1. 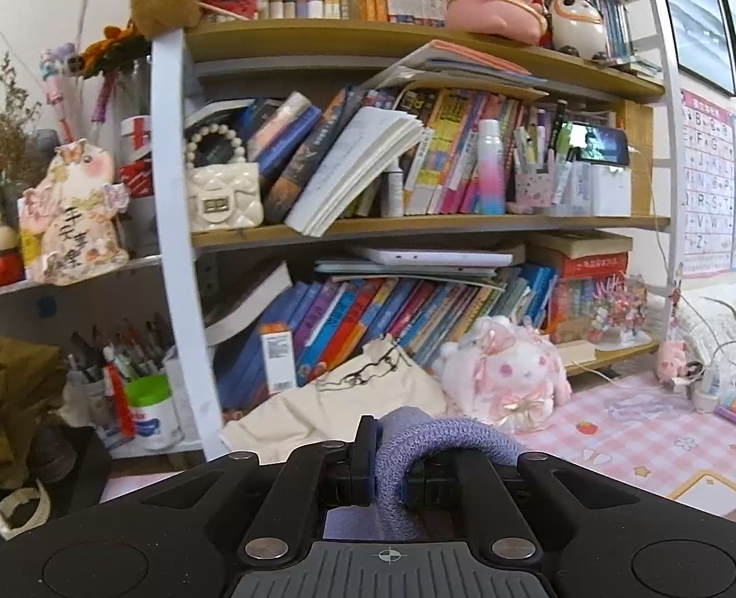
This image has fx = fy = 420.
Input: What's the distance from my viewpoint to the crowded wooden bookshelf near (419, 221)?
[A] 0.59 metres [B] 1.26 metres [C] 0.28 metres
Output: A
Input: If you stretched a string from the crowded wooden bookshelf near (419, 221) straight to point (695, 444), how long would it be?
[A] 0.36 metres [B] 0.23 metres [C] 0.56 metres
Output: C
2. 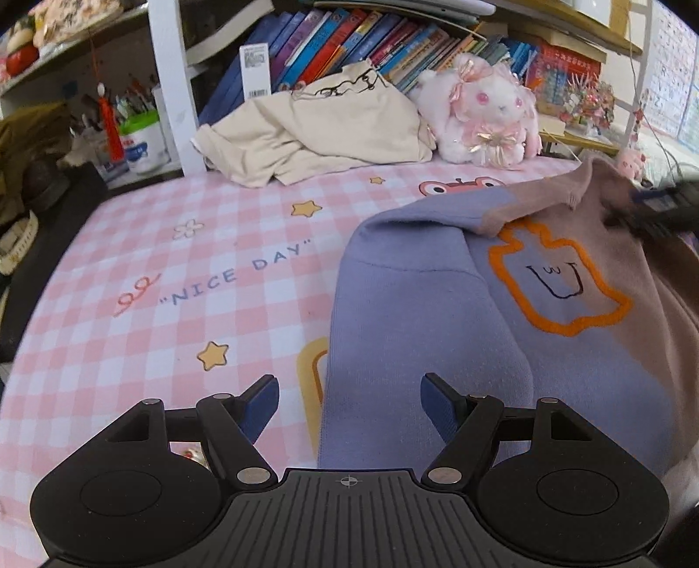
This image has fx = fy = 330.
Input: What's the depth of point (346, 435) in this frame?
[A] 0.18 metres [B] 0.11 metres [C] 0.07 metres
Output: A
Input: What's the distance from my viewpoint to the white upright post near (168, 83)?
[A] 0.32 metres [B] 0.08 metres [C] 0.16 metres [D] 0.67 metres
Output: A
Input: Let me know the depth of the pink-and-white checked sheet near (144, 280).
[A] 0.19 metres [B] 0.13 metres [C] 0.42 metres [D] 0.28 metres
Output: D
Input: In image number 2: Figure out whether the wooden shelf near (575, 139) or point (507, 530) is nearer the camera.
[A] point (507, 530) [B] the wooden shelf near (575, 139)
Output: A
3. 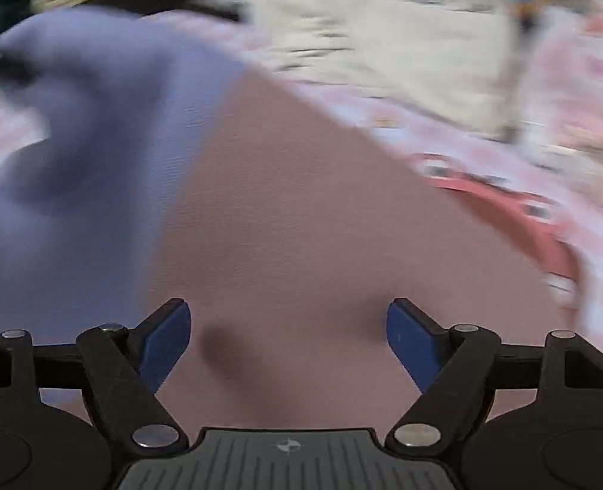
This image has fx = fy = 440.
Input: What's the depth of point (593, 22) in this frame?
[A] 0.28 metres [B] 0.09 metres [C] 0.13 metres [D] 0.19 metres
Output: A
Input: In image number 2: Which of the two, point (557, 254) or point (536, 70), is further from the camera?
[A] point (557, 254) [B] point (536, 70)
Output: B
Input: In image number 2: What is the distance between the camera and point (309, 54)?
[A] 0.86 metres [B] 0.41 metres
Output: B
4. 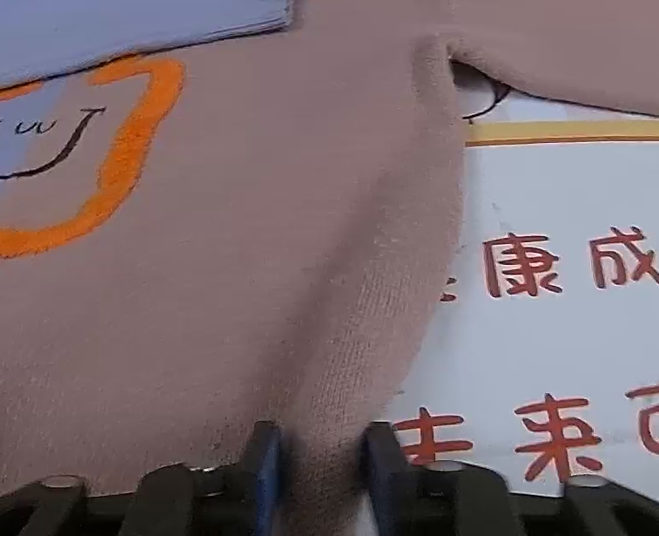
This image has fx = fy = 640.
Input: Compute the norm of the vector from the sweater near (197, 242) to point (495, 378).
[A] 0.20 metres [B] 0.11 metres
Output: B
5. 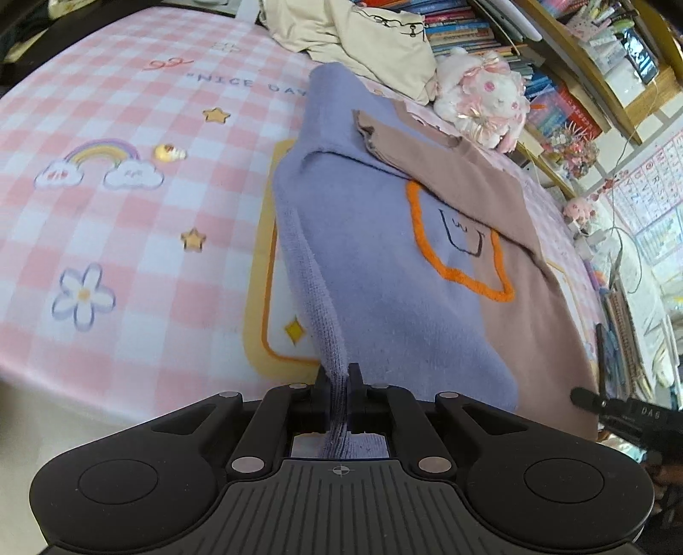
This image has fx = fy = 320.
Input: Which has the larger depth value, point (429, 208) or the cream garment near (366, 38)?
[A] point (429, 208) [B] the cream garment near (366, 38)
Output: B
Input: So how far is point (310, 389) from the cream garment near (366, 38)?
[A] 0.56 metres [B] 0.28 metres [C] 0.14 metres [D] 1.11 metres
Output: A
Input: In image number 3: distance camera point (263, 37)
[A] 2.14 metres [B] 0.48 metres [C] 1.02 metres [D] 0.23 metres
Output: B
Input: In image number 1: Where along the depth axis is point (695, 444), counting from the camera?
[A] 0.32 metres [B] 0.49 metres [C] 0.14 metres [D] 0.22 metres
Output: B
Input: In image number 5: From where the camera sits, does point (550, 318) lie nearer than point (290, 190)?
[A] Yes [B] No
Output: B
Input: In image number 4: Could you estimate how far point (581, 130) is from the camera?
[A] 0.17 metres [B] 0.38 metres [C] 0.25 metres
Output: C
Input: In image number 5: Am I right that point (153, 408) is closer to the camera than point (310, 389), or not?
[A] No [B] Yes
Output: A
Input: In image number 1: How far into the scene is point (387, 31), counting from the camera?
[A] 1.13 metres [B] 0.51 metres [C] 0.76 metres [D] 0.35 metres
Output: B
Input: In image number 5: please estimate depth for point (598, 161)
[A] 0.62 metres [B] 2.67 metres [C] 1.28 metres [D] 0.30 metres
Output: A
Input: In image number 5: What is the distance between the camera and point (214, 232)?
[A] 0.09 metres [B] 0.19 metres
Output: B
